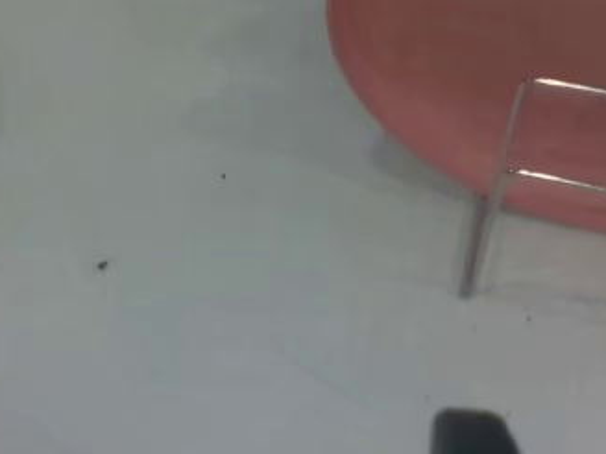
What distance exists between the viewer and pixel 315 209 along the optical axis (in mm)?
480

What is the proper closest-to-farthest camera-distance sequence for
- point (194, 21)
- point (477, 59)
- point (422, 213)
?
point (477, 59), point (422, 213), point (194, 21)

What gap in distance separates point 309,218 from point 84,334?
107 millimetres

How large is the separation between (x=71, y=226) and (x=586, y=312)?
0.724 ft

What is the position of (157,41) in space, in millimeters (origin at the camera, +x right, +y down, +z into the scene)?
(-69, -88, 530)

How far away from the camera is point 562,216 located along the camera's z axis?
455mm

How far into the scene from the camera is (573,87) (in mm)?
415

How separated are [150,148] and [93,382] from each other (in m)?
0.111

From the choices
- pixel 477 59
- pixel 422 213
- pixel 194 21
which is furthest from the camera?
pixel 194 21

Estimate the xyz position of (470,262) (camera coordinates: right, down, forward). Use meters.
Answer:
(0.068, 0.015, 0.459)

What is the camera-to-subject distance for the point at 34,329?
473 mm

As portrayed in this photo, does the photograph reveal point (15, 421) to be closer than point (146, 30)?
Yes

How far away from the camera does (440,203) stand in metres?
0.473

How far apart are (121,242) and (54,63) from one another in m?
0.105

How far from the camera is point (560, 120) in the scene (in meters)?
0.434

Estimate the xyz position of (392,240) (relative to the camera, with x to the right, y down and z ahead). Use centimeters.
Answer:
(3.7, 0.6, 46.9)

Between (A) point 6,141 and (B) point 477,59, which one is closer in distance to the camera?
(B) point 477,59

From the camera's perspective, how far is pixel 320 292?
463 mm

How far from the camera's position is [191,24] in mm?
532

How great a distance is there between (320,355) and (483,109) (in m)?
0.116

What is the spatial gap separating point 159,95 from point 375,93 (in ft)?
0.421

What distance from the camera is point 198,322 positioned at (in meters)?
0.465
